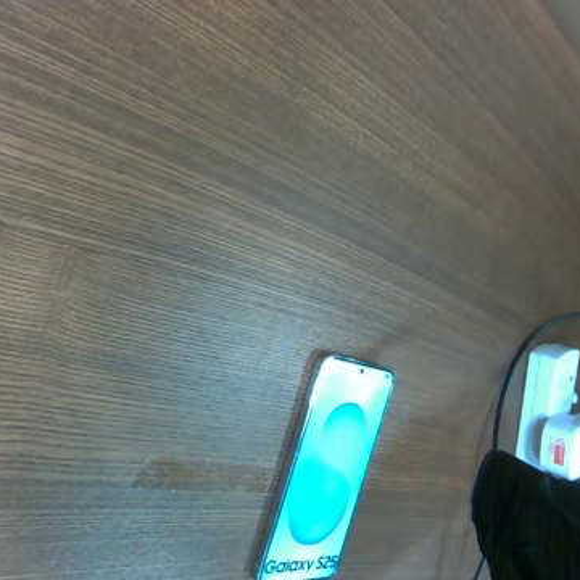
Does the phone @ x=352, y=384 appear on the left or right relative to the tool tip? right
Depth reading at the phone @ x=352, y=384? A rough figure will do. 32 centimeters
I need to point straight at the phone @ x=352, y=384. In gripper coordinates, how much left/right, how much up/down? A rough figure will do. right 8 centimeters, down 12 centimeters
